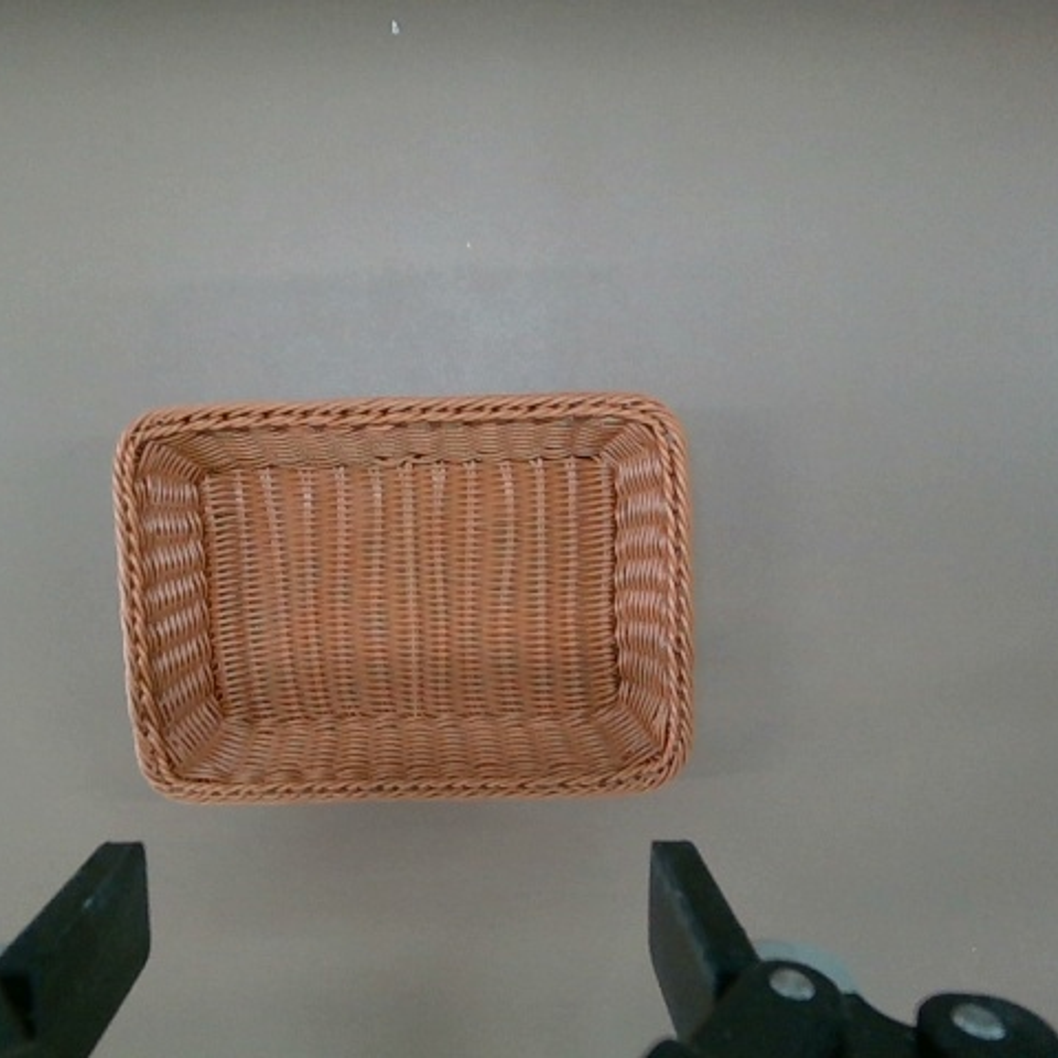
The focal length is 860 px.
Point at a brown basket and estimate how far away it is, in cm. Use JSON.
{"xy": [391, 596], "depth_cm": 57.1}
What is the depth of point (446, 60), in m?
0.541
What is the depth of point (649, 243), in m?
0.550
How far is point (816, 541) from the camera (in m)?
0.566
